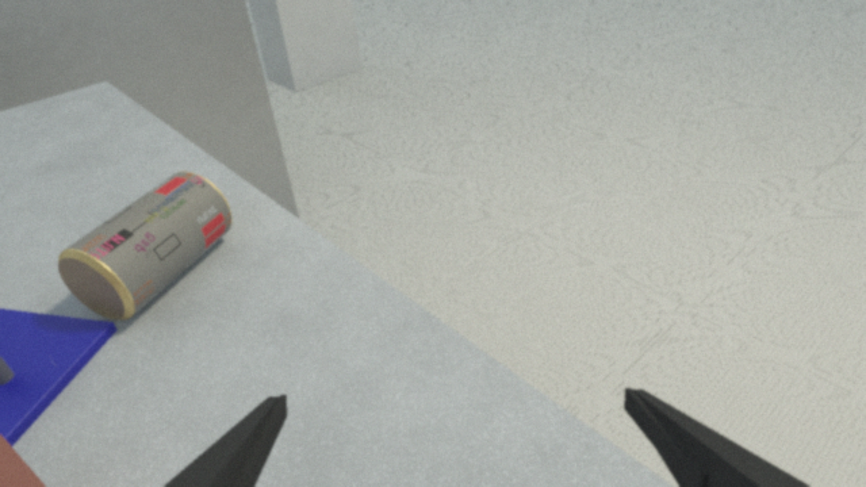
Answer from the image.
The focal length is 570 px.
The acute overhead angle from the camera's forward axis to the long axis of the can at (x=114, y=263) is 25 deg.
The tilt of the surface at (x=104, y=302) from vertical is 0 deg.
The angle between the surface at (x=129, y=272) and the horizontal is 67 deg.
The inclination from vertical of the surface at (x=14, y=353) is 90 deg.
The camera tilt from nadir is 53 deg.
